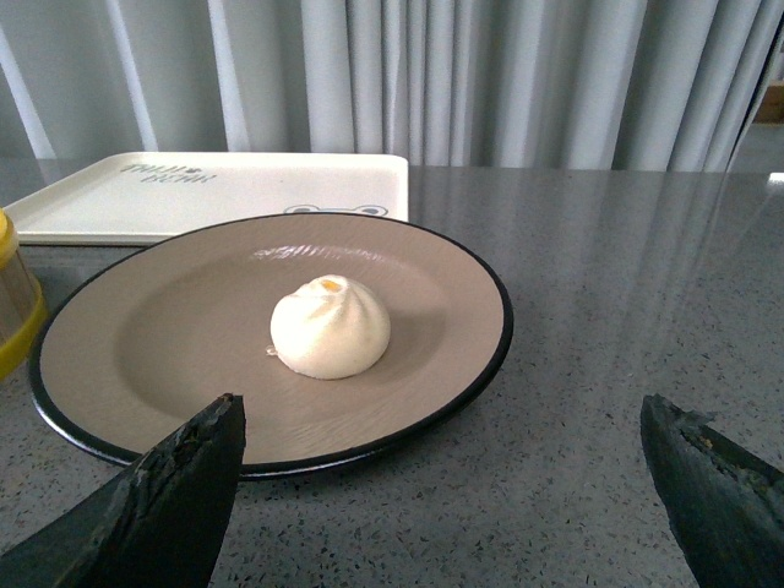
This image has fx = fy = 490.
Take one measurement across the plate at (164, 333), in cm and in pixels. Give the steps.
Physical size: about 21.2 cm
Edges: (33, 384), (511, 308)
Size in the image = sqrt((511 - 33)^2 + (384 - 308)^2) = 484 px
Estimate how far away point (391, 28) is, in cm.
56.9
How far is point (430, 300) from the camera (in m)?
0.286
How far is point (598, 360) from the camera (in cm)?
28.7
